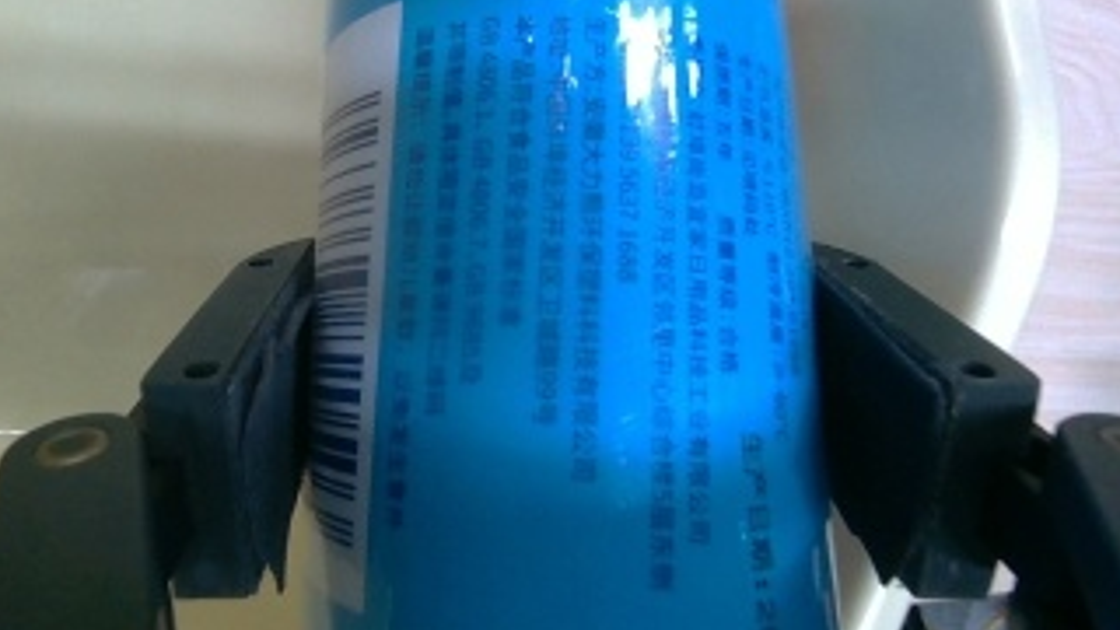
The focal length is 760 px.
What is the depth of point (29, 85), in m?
0.189
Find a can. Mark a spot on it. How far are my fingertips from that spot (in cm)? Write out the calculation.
Where the fingertips would meet: at (537, 295), depth ~ 11.4 cm
Can: at (554, 260), depth ~ 6.9 cm
Ahead = object depth - fingertip depth = 6.9 - 11.4 = -4.5 cm
Right of the fingertips ~ -0.2 cm
Down from the fingertips ~ -0.6 cm
Straight-line distance = sqrt(ahead**2 + right**2 + down**2) = sqrt((-4.5)**2 + (-0.2)**2 + (-0.6)**2) = 4.5 cm
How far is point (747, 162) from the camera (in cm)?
7.5
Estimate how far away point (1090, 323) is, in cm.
35.4
